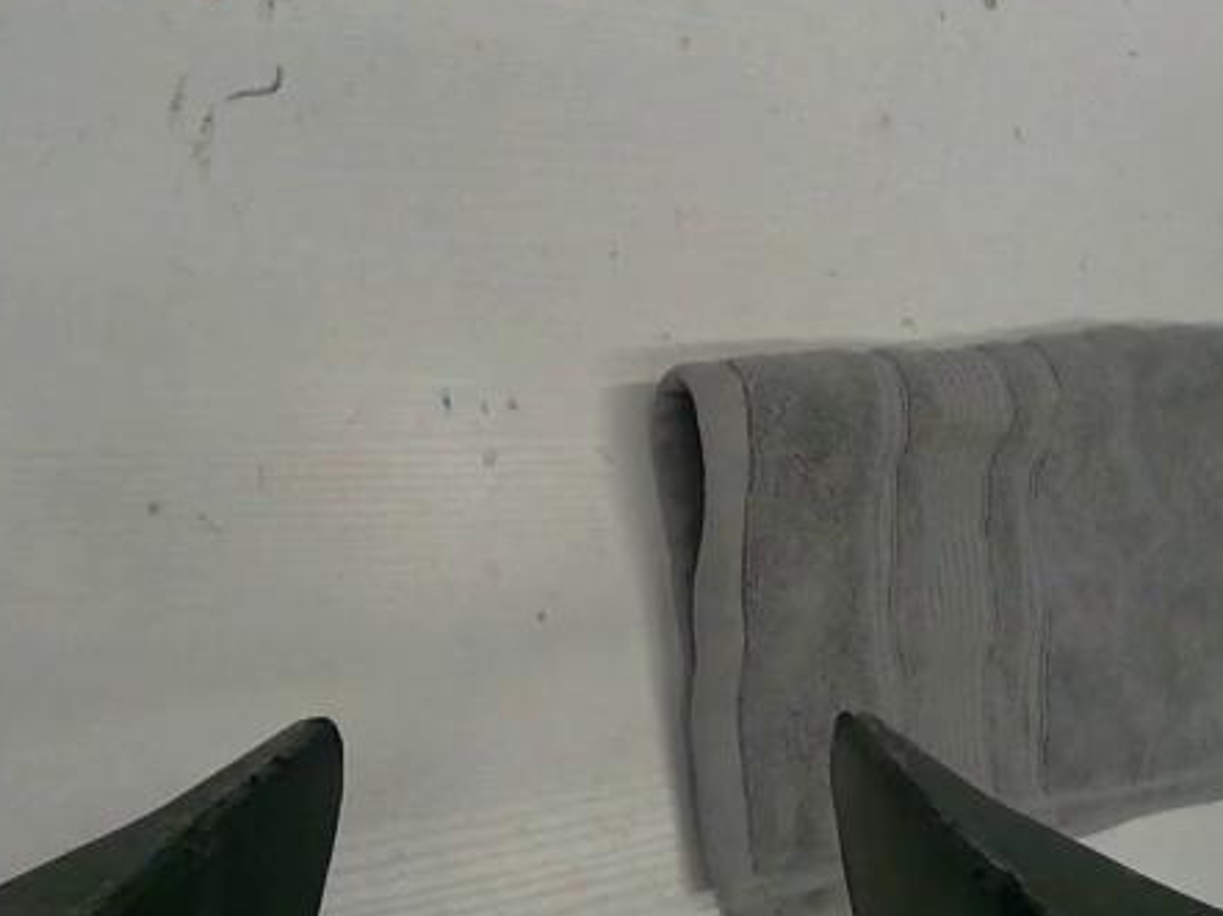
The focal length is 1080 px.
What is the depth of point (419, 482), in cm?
28.3
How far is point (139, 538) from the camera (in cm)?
25.4
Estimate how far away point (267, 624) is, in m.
0.27
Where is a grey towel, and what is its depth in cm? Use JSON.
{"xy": [1138, 568], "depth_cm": 39.7}
